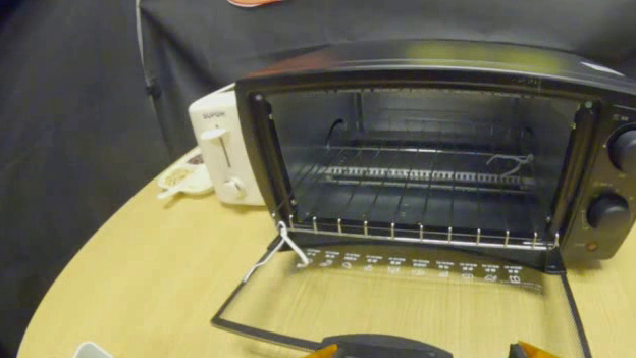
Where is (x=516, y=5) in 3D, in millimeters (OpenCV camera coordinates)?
(352, -439, 517)

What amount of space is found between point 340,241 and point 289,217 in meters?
0.057

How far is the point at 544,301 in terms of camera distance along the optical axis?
20.6 centimetres

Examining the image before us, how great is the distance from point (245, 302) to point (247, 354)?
0.065 metres

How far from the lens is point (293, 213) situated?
32.1 cm

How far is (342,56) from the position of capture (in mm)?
289

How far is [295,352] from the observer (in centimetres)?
22.8

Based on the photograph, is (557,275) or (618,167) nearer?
(618,167)

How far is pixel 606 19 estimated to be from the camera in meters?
0.436

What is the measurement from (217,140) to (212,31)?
0.560m

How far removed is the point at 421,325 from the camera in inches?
8.74

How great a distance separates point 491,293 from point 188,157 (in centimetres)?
59.1

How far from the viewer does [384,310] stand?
0.247 m

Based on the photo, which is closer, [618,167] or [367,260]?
[618,167]

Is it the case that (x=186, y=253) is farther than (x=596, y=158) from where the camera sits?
Yes

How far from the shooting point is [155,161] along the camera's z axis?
3.040 ft

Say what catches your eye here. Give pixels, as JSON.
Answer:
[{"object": "rack", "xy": [421, 180]}, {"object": "toaster oven", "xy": [452, 149]}]

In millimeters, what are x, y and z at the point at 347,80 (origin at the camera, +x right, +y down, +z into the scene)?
(16, -81, 231)
